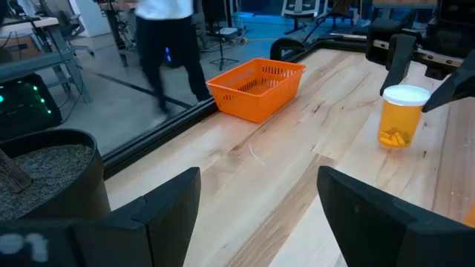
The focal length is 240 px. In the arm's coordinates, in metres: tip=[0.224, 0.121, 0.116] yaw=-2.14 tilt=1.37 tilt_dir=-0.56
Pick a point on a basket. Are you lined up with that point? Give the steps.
Basket: pixel (268, 93)
Spot straight below the gripper: below the picture
Error right in the picture ~ 0.031 m
Error up in the picture ~ 0.265 m
Picture right, in the arm's axes = (cos(yaw), sin(yaw)) = (cos(-2.14), sin(-2.14)) = (-0.539, -0.842)
Picture up, in the arm's axes = (-sin(yaw), cos(yaw)) = (0.842, -0.539)
Move = error right * picture right + error up * picture up = 0.031 * (-0.539, -0.842) + 0.265 * (0.842, -0.539) = (0.206, -0.169) m
Goal = tip + move = (0.224, 0.121) + (0.206, -0.169) = (0.430, -0.048) m
Distance to move = sqrt(0.206**2 + (-0.169)**2) = 0.266 m
Lined up (within 0.02 m)? 0.266 >= 0.02, so no
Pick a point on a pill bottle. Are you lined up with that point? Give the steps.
Pill bottle: pixel (406, 97)
Spot straight below the gripper: below the picture
Error right in the picture ~ 0.177 m
Error up in the picture ~ 0.169 m
Picture right, in the arm's axes = (cos(yaw), sin(yaw)) = (cos(-2.14), sin(-2.14)) = (-0.539, -0.842)
Picture up, in the arm's axes = (-sin(yaw), cos(yaw)) = (0.842, -0.539)
Move = error right * picture right + error up * picture up = 0.177 * (-0.539, -0.842) + 0.169 * (0.842, -0.539) = (0.047, -0.240) m
Goal = tip + move = (0.224, 0.121) + (0.047, -0.240) = (0.271, -0.119) m
Distance to move = sqrt(0.047**2 + (-0.240)**2) = 0.245 m
Lined up (within 0.02 m)? 0.245 >= 0.02, so no
